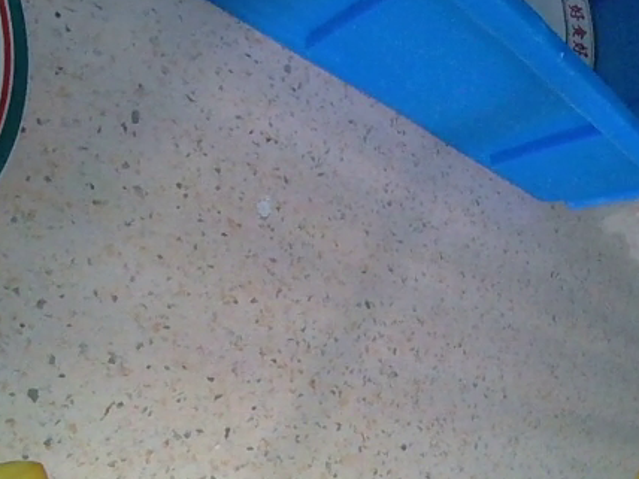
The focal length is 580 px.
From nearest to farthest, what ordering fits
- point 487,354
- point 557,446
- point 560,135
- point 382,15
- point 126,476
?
point 126,476, point 382,15, point 560,135, point 487,354, point 557,446

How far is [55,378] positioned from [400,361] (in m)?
0.168

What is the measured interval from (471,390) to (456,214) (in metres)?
0.104

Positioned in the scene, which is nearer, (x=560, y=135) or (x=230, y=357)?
(x=230, y=357)

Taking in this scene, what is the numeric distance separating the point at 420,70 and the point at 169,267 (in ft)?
0.482

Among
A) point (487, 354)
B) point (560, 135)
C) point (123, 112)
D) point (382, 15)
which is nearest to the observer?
point (123, 112)

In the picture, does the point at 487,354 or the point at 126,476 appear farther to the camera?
the point at 487,354

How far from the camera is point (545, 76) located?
0.821 feet

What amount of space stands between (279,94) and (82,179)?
0.103 m

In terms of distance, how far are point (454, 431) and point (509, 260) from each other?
125mm

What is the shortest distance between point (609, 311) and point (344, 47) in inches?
13.40

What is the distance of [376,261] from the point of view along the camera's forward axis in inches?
11.58

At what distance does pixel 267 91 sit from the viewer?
0.267 meters

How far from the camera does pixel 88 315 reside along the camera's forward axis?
19.5 cm

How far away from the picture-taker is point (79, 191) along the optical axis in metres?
0.201

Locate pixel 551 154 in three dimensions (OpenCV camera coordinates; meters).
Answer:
(0.130, -0.047, 0.325)

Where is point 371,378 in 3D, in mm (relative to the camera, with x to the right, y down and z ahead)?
(25, 67, 276)

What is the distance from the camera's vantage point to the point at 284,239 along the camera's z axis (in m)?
0.256

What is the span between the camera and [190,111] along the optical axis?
0.237 metres

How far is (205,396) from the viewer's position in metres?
0.217

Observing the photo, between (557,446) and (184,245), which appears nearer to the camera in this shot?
(184,245)

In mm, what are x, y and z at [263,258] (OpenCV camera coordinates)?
(-24, 8, 247)

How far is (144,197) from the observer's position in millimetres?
217
